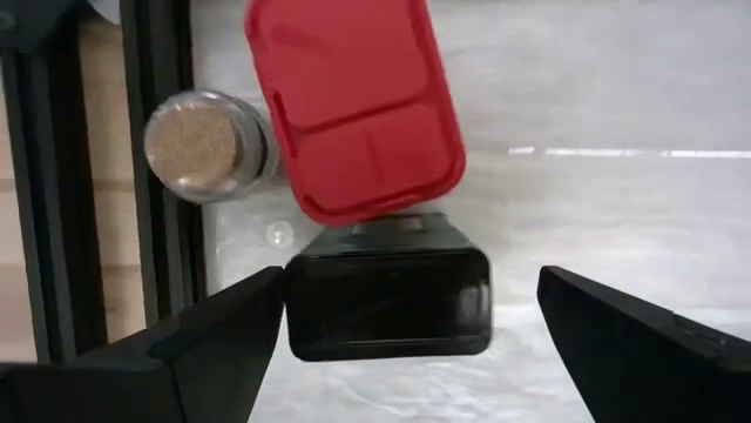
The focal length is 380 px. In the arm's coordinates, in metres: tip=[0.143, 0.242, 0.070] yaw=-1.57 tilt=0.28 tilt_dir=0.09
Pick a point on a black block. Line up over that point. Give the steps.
Black block: pixel (387, 299)
Spot straight below the gripper: (414, 281)
Gap right in the image ≈ -0.007 m
Gap up in the image ≈ -0.003 m
Image right, in the arm's axes = (cos(yaw), sin(yaw)) = (cos(-1.57), sin(-1.57)) = (0.001, -1.000)
Image up, in the arm's axes = (-sin(yaw), cos(yaw)) = (1.000, 0.001)
Move = gap right × image right + gap up × image up = -0.007 × (0.001, -1.000) + (-0.003) × (1.000, 0.001) = (-0.003, 0.007) m
Target = tip + move = (0.143, 0.242) + (-0.003, 0.007) = (0.140, 0.249) m
Distance to move = √((-0.003)² + 0.007²) = 0.008 m
Lined up before moving (within 0.02 m)? 0.008 < 0.02, so yes
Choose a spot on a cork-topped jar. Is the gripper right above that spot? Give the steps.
Cork-topped jar: pixel (201, 145)
Spot straight below the gripper: (414, 281)
Gap right in the image ≈ -0.070 m
Gap up in the image ≈ 0.042 m
Image right, in the arm's axes = (cos(yaw), sin(yaw)) = (cos(-1.57), sin(-1.57)) = (0.001, -1.000)
Image up, in the arm's axes = (-sin(yaw), cos(yaw)) = (1.000, 0.001)
Move = gap right × image right + gap up × image up = -0.070 × (0.001, -1.000) + 0.042 × (1.000, 0.001) = (0.042, 0.070) m
Target = tip + move = (0.143, 0.242) + (0.042, 0.070) = (0.185, 0.312) m
Distance to move = √(0.042² + 0.070²) = 0.082 m
Lined up (within 0.02 m)? 0.082 ≥ 0.02, so no
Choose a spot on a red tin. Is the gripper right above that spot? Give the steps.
Red tin: pixel (353, 107)
Spot straight below the gripper: (414, 281)
Gap right in the image ≈ -0.016 m
Gap up in the image ≈ 0.048 m
Image right, in the arm's axes = (cos(yaw), sin(yaw)) = (cos(-1.57), sin(-1.57)) = (0.001, -1.000)
Image up, in the arm's axes = (-sin(yaw), cos(yaw)) = (1.000, 0.001)
Move = gap right × image right + gap up × image up = -0.016 × (0.001, -1.000) + 0.048 × (1.000, 0.001) = (0.048, 0.016) m
Target = tip + move = (0.143, 0.242) + (0.048, 0.016) = (0.191, 0.258) m
Distance to move = √(0.048² + 0.016²) = 0.051 m
Lined up (within 0.02 m)? 0.051 ≥ 0.02, so no
